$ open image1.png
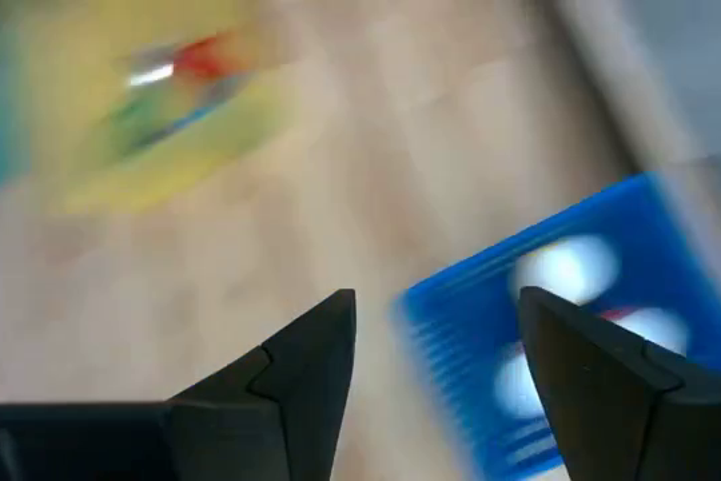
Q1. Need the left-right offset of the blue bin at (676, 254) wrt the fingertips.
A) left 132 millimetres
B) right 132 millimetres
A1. B

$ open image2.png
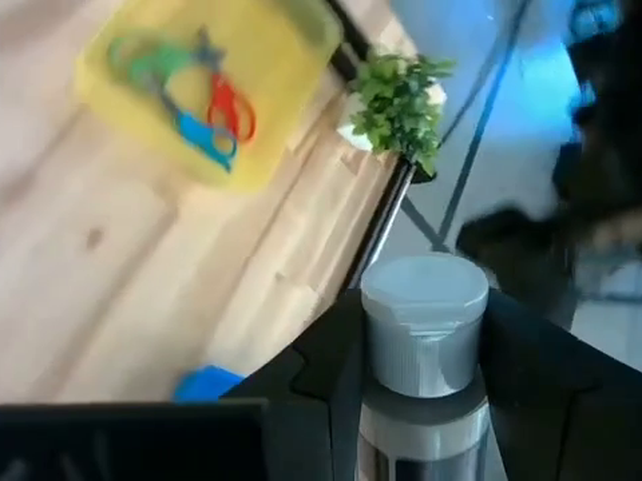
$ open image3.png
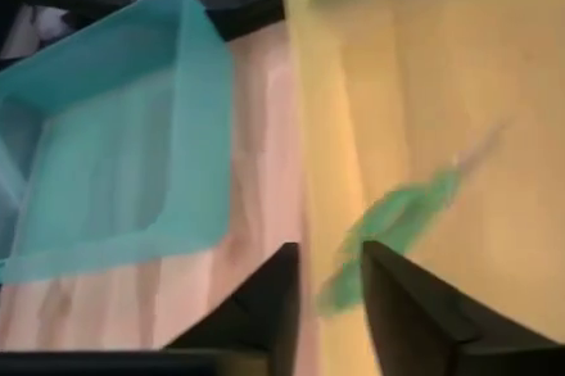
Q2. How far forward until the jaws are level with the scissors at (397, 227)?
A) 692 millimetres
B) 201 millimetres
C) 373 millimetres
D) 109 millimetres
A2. D

